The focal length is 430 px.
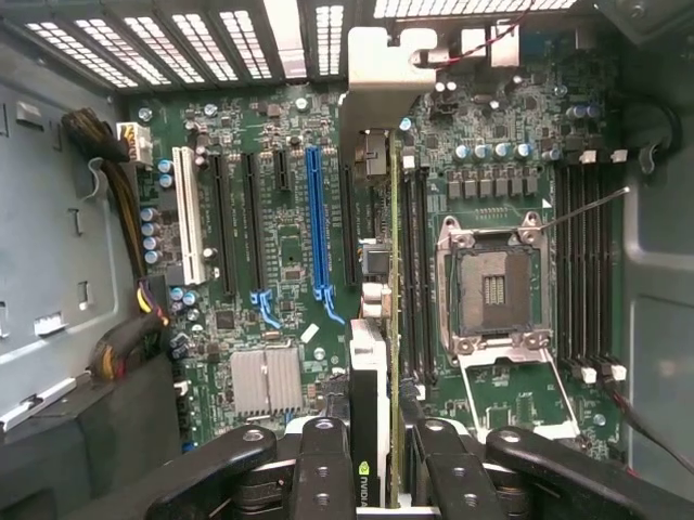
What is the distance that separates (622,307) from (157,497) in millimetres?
314

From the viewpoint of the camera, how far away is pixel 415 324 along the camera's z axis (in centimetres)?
28.7

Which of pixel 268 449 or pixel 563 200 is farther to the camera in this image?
pixel 563 200

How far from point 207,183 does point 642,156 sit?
279mm

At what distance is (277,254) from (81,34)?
0.15 metres

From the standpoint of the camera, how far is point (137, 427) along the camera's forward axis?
0.712ft

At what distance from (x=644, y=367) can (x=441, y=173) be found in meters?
0.19

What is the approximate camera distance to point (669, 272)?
0.26 m

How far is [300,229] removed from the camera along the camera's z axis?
283 mm

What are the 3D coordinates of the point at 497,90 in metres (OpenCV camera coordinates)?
(0.100, -0.115, 0.279)

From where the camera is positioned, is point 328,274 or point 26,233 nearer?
point 26,233

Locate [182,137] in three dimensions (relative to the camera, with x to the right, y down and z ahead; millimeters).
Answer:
(-106, -83, 275)

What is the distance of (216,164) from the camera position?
27.1 cm

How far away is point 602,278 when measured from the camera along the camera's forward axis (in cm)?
29.0

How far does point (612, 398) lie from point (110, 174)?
0.35 meters

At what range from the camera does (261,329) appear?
0.29 metres

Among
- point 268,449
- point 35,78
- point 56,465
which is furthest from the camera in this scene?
point 35,78

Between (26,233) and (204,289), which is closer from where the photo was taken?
(26,233)

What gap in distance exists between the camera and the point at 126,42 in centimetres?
20.0

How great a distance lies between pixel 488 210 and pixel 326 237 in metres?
0.11

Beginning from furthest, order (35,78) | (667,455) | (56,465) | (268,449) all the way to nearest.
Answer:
(667,455)
(35,78)
(56,465)
(268,449)

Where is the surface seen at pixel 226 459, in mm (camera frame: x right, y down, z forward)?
(-25, 41, 90)

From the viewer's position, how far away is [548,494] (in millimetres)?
90
